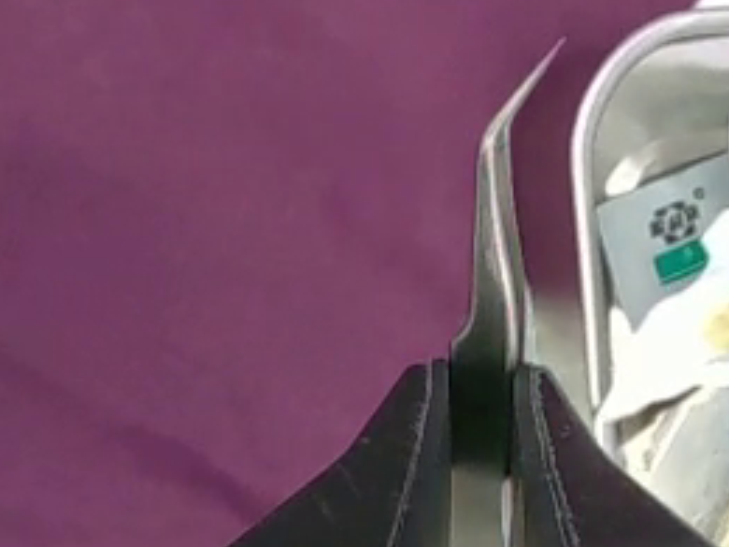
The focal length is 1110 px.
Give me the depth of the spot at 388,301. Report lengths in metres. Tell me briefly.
Roughly 0.258m from the viewpoint.
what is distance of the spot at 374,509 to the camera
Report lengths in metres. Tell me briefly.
Around 0.093m.
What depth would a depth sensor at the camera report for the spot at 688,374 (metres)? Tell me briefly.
0.249m or so.
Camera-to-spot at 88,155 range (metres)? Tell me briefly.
Maybe 0.235m.
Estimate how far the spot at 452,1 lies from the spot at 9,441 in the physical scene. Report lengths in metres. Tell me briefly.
Just about 0.135m.
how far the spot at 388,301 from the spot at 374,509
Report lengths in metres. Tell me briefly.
Somewhere around 0.166m.
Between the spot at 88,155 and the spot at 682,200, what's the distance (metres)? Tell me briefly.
Just about 0.127m.
